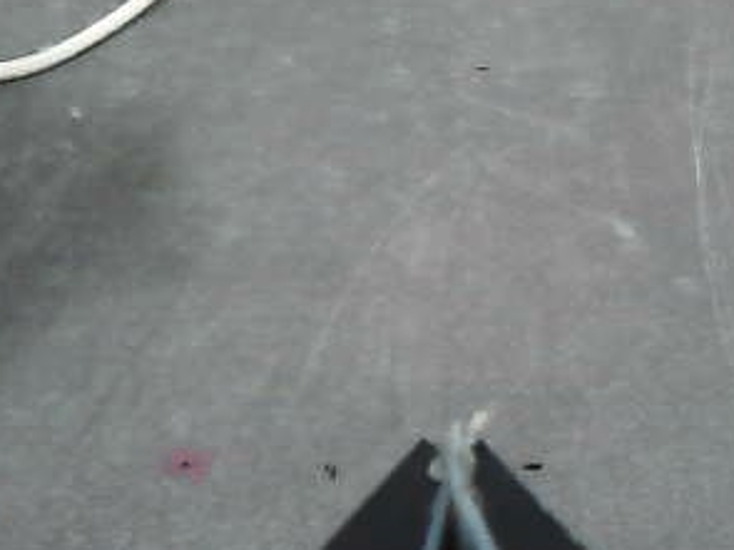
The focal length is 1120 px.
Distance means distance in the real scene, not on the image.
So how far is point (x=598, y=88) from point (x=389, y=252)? 157 millimeters
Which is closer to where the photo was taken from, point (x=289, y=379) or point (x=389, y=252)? Point (x=289, y=379)
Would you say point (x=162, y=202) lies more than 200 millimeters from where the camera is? Yes
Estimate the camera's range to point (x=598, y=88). 480 millimeters
